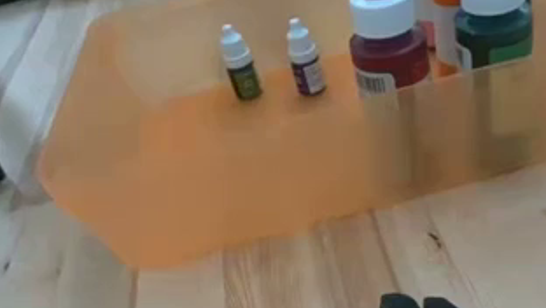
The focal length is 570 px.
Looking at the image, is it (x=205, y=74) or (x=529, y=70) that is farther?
(x=205, y=74)

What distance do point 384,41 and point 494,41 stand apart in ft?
0.16

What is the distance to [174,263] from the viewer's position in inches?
11.47

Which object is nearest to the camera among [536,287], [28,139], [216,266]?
[536,287]

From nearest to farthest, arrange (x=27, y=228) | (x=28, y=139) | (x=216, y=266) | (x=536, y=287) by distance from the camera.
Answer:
(x=536, y=287) → (x=216, y=266) → (x=27, y=228) → (x=28, y=139)

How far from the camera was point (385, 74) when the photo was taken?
0.24 m

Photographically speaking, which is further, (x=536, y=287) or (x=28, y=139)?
(x=28, y=139)

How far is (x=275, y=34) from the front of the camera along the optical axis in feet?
1.31

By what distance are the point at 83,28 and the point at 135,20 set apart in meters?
0.23

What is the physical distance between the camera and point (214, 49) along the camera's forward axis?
404 millimetres

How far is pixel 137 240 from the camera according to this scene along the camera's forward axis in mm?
275

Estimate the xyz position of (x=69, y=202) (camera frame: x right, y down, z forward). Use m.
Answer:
(-0.084, 0.021, 0.254)

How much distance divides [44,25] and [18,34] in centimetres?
2.7

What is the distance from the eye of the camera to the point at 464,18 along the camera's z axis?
24.4cm

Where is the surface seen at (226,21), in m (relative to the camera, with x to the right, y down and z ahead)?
(-0.028, -0.086, 0.395)

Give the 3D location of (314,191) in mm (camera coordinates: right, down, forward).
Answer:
(20, 18, 267)

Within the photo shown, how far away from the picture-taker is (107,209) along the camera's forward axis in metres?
0.26

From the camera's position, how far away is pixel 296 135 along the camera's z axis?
243 mm

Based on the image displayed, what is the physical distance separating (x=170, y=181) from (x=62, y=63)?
1.073ft

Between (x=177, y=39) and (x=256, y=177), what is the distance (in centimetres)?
17.3

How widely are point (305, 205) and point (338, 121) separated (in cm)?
5.2

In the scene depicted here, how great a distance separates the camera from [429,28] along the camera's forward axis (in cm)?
37.1

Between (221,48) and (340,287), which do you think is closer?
(340,287)
